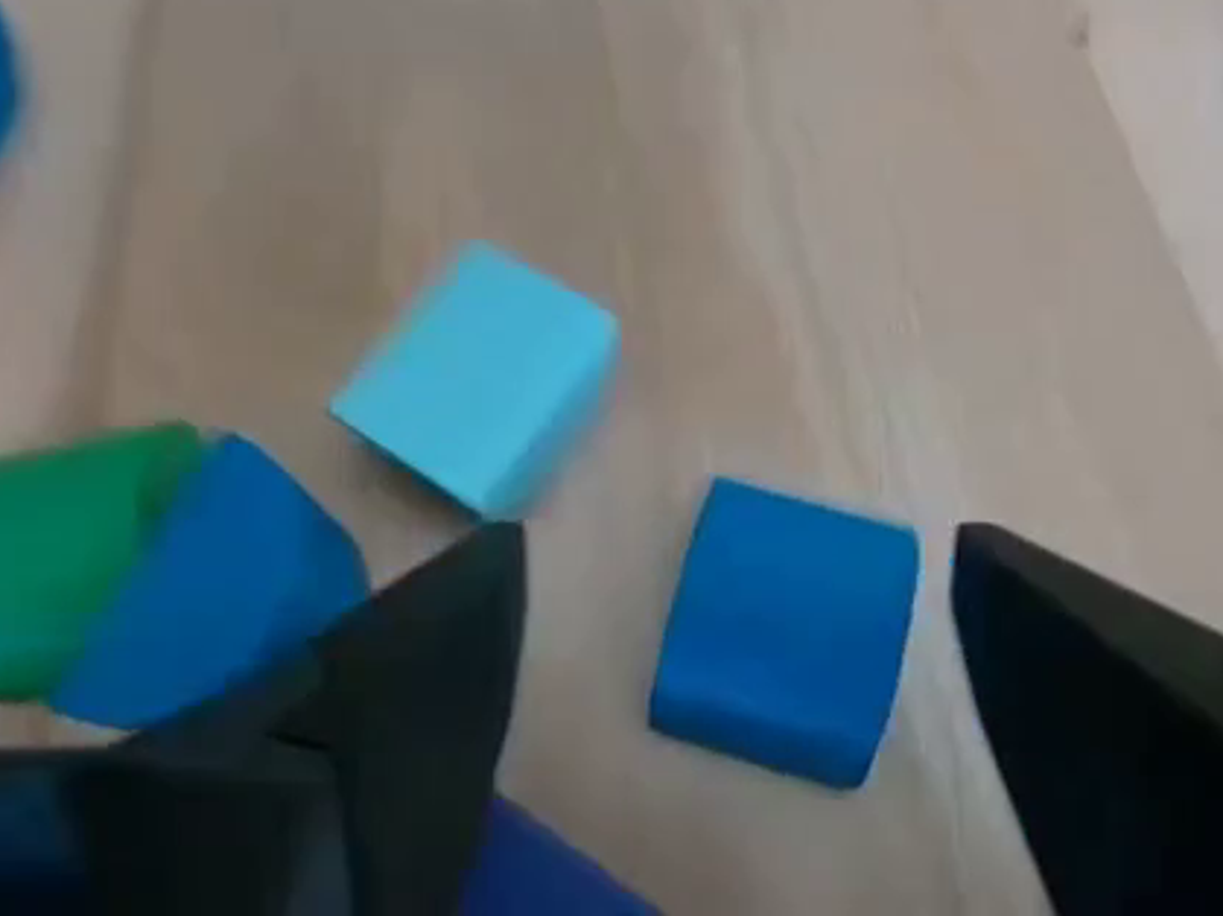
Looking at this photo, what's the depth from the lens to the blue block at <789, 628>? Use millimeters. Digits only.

127

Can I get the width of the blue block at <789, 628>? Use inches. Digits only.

1.2

